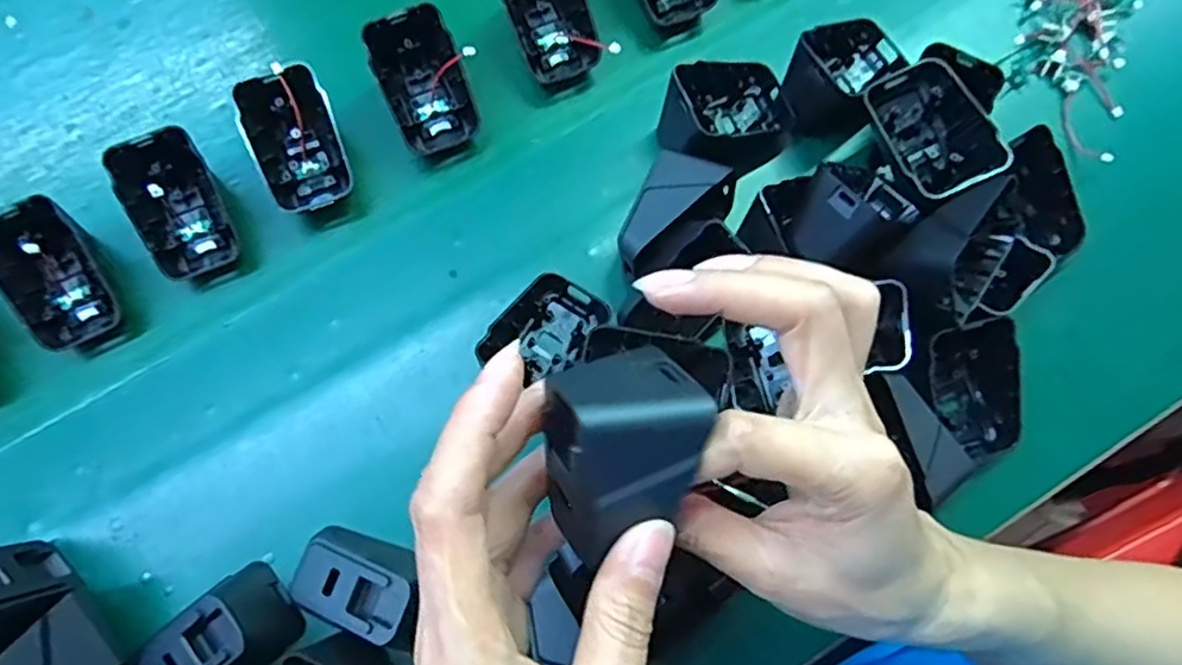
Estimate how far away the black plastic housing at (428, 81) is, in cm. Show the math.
Endpoints: (395, 13), (459, 153)
Actual span ~ 8.4 cm
Apparent span = sqrt((459 - 395)**2 + (153 - 13)**2) = 154 px
Focal length ~ 690 px
Distance from the camera = focal length * actual span / apparent span = 690 * 8.4 / 154 = 37.6 cm
